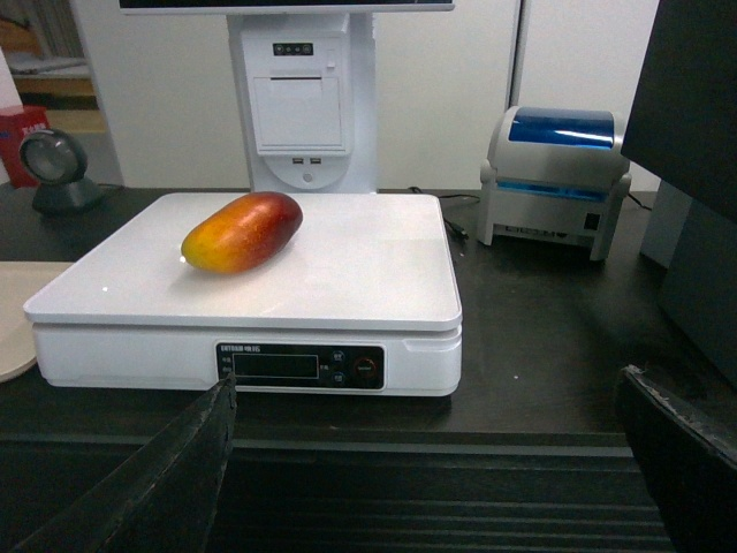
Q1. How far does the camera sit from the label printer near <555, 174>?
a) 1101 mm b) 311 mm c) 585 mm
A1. c

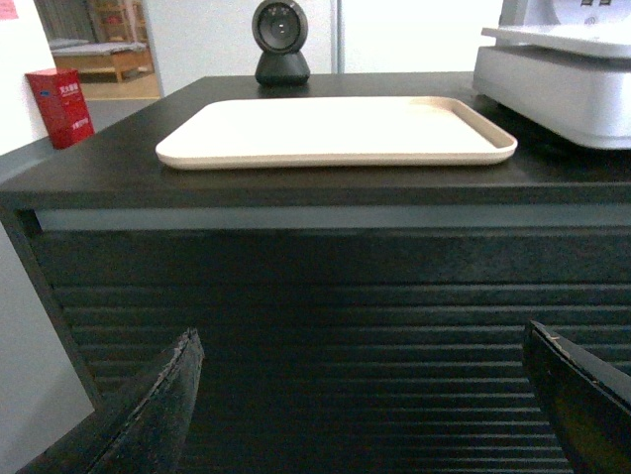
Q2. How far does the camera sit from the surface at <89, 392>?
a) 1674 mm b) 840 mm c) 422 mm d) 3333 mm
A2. c

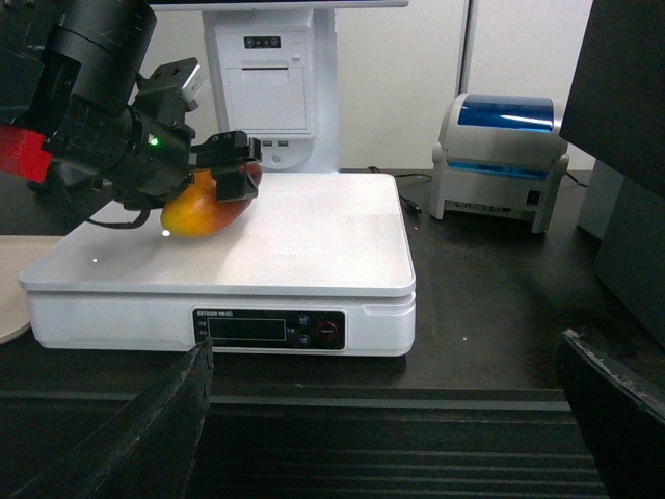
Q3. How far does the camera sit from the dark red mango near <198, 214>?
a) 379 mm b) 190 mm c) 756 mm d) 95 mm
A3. a

